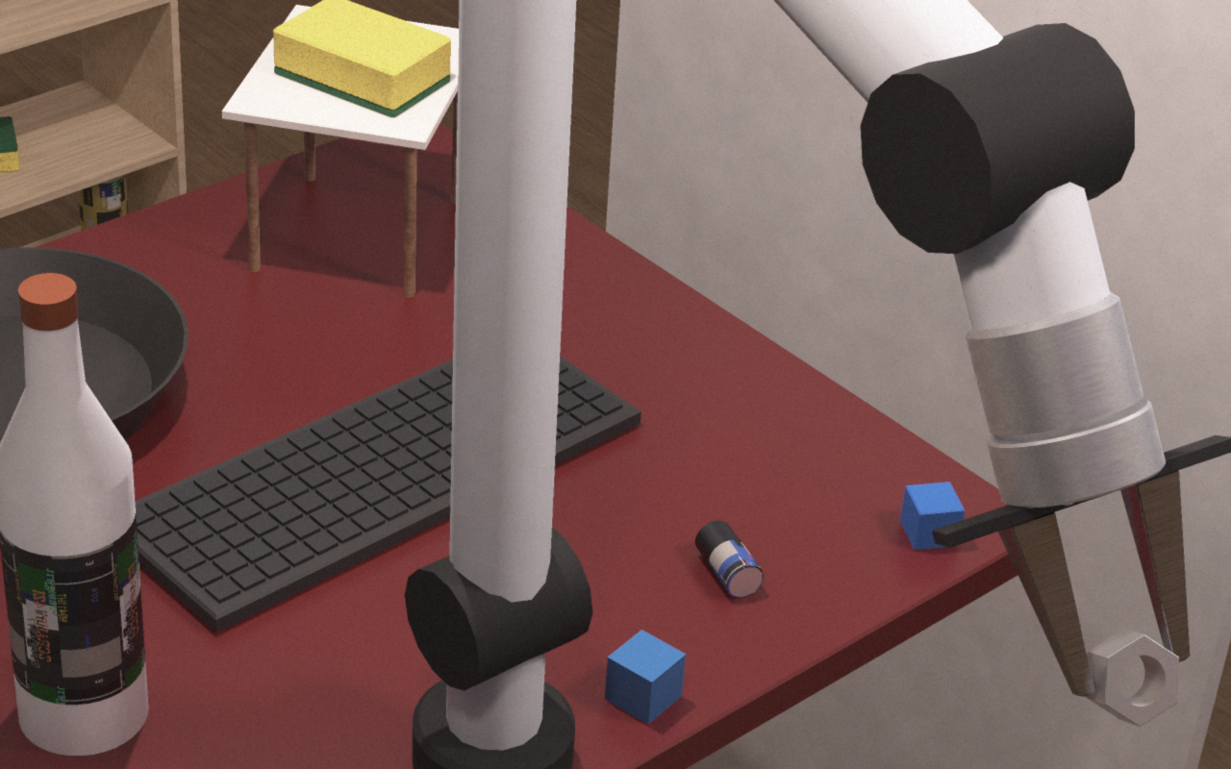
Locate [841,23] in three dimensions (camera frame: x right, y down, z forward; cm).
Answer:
(8.9, -14.2, 100.2)

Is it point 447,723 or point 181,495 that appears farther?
point 181,495

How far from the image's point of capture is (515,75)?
1212 mm

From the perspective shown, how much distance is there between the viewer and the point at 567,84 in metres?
1.233

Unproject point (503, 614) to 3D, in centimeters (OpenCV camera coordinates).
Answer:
(-6.1, 12.6, 139.4)

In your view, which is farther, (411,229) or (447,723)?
(411,229)

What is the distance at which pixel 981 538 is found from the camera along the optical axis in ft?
5.586

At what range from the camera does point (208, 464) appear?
5.646 feet

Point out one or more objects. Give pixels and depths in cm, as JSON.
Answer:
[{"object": "battery", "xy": [729, 558], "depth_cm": 163.1}, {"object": "cube", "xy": [929, 511], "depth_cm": 167.2}]

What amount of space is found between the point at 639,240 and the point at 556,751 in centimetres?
96.0

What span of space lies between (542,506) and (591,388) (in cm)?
42.1

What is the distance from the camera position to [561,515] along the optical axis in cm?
169.7

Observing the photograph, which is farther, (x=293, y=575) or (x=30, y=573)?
(x=293, y=575)

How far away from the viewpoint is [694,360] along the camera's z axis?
73.01 inches

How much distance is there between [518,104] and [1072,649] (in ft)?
1.287

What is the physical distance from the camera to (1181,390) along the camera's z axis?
75.02 inches

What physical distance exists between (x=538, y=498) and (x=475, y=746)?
0.179 m

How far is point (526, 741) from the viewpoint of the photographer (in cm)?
146.7
